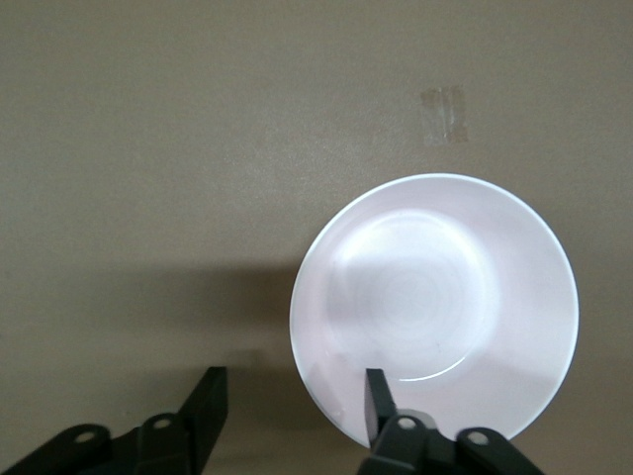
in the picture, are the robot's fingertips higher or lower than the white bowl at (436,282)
Lower.
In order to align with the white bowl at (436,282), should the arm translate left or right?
Right.
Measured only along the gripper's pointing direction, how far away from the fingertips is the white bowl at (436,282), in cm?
3.7 cm.
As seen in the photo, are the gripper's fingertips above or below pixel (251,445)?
Above.
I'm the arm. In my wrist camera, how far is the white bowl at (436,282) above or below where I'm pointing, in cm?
Up 3.8 cm.
